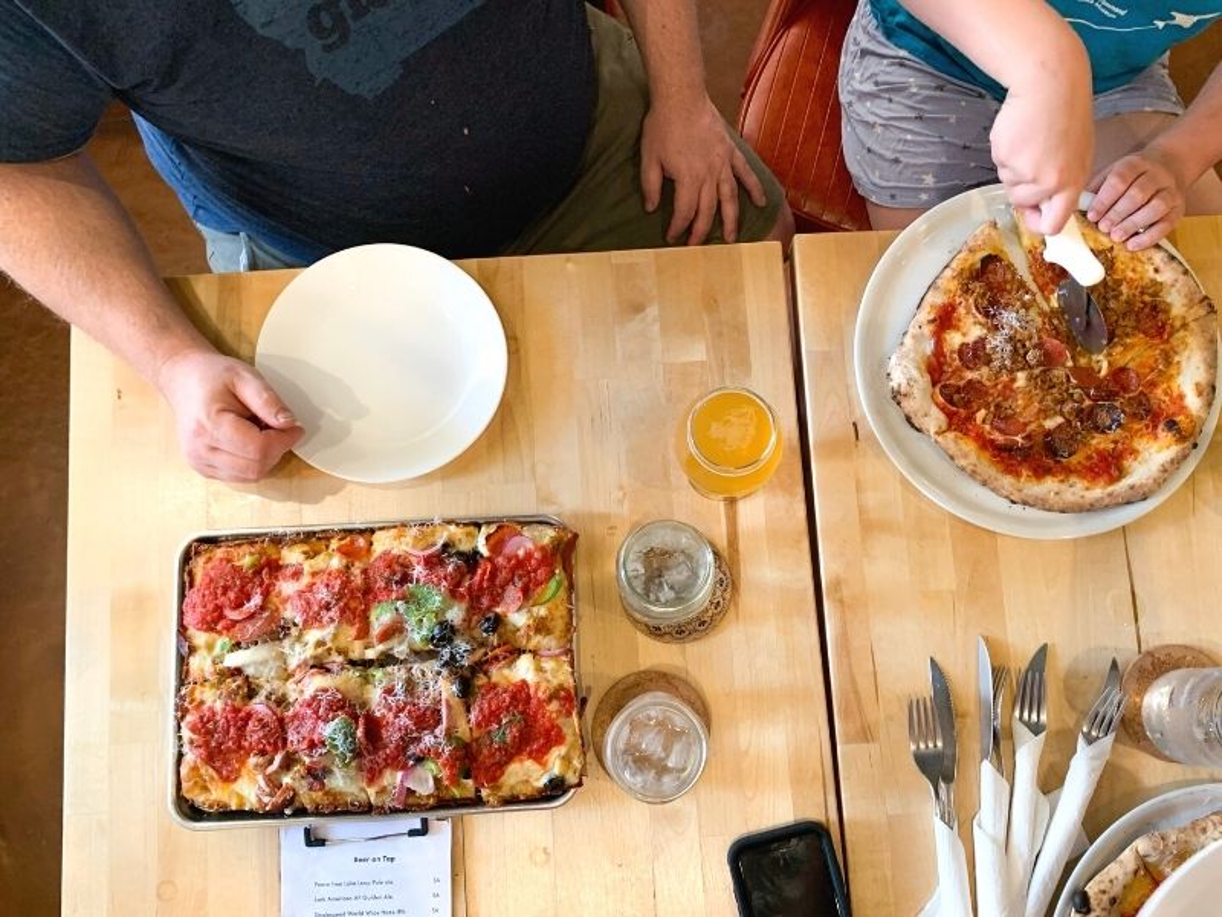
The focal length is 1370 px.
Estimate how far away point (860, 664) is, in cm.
111.9
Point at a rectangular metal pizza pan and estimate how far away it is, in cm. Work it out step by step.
Pixel: (307, 818)
Opposite edges: (167, 751), (576, 598)
Apparent size = sqrt((576 - 167)**2 + (751 - 598)**2) = 437 px
Real size ~ 33.2 cm
Depth = focal length * real size / apparent size = 1370 * 33.2 / 437 = 104.1 cm
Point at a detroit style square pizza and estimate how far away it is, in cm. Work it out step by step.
Pixel: (378, 668)
Opposite edges: (179, 690), (570, 653)
Apparent size = sqrt((570 - 179)**2 + (690 - 653)**2) = 393 px
Real size ~ 30.7 cm
Depth = focal length * real size / apparent size = 1370 * 30.7 / 393 = 107.0 cm
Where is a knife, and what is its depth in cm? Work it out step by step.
Pixel: (947, 734)
Opposite edges: (931, 656), (953, 826)
Apparent size = sqrt((953 - 931)**2 + (826 - 656)**2) = 171 px
Real size ~ 13.7 cm
Depth = focal length * real size / apparent size = 1370 * 13.7 / 171 = 109.8 cm
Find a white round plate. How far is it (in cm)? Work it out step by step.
Pixel: (384, 361)
Opposite edges: (268, 315), (497, 404)
Apparent size = sqrt((497 - 268)**2 + (404 - 315)**2) = 246 px
Real size ~ 20.9 cm
Depth = focal length * real size / apparent size = 1370 * 20.9 / 246 = 116.4 cm
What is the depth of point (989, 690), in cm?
110.7
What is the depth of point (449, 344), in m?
1.174
